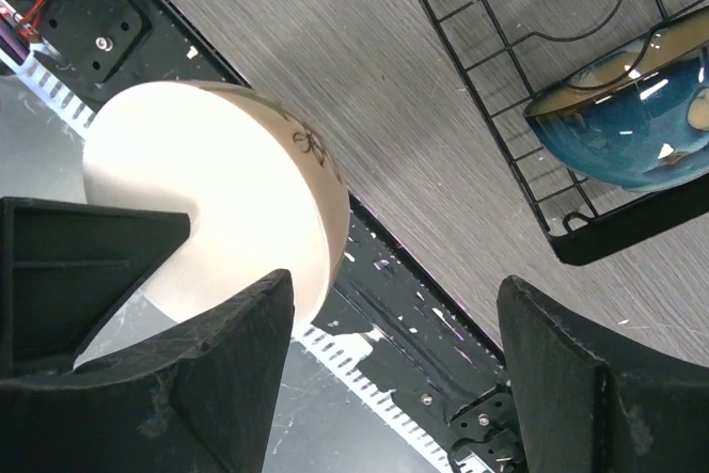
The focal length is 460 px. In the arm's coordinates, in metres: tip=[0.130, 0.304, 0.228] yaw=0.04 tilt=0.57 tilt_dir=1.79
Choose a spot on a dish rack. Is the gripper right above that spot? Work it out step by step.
Dish rack: pixel (494, 5)
Spot straight below the gripper: (430, 161)
Error right in the image ≈ 0.042 m
Error up in the image ≈ 0.108 m
Image right, in the arm's axes = (cos(yaw), sin(yaw)) = (cos(0.04), sin(0.04)) = (0.999, 0.040)
Image up, in the arm's axes = (-sin(yaw), cos(yaw)) = (-0.040, 0.999)
Move = error right * image right + error up * image up = 0.042 * (0.999, 0.040) + 0.108 * (-0.040, 0.999) = (0.038, 0.110) m
Goal = tip + move = (0.130, 0.304) + (0.038, 0.110) = (0.168, 0.414) m
Length of the move = sqrt(0.038^2 + 0.110^2) = 0.116 m
Lined up (within 0.02 m)? 0.116 >= 0.02, so no
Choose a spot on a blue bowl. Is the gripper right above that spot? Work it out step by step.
Blue bowl: pixel (643, 131)
Spot straight below the gripper: (430, 161)
Error right in the image ≈ 0.104 m
Error up in the image ≈ 0.039 m
Image right, in the arm's axes = (cos(yaw), sin(yaw)) = (cos(0.04), sin(0.04)) = (0.999, 0.040)
Image up, in the arm's axes = (-sin(yaw), cos(yaw)) = (-0.040, 0.999)
Move = error right * image right + error up * image up = 0.104 * (0.999, 0.040) + 0.039 * (-0.040, 0.999) = (0.102, 0.043) m
Goal = tip + move = (0.130, 0.304) + (0.102, 0.043) = (0.232, 0.347) m
Length of the move = sqrt(0.102^2 + 0.043^2) = 0.111 m
Lined up (within 0.02 m)? 0.111 >= 0.02, so no
